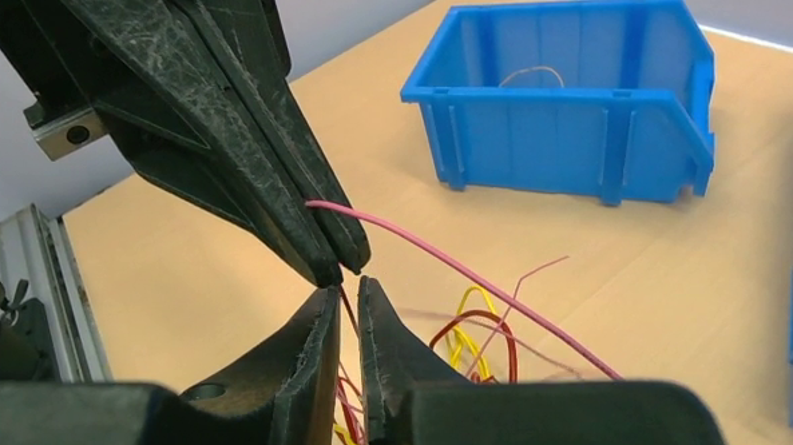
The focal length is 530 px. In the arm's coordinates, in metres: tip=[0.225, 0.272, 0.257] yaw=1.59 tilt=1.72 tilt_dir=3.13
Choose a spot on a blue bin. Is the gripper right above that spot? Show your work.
Blue bin: at (577, 98)
Spot straight below the gripper: (349, 291)
Gap right in the image ≈ 0.137 m
Gap up in the image ≈ 0.246 m
Image right, in the arm's axes = (cos(yaw), sin(yaw)) = (cos(1.59), sin(1.59)) = (-0.019, 1.000)
Image up, in the arm's axes = (-sin(yaw), cos(yaw)) = (-1.000, -0.019)
Move = gap right * image right + gap up * image up = 0.137 * (-0.019, 1.000) + 0.246 * (-1.000, -0.019) = (-0.249, 0.132) m
Target = tip + move = (0.225, 0.272) + (-0.249, 0.132) = (-0.024, 0.404) m
Distance to move = sqrt((-0.249)^2 + 0.132^2) = 0.282 m
Lined up (within 0.02 m)? 0.282 >= 0.02, so no
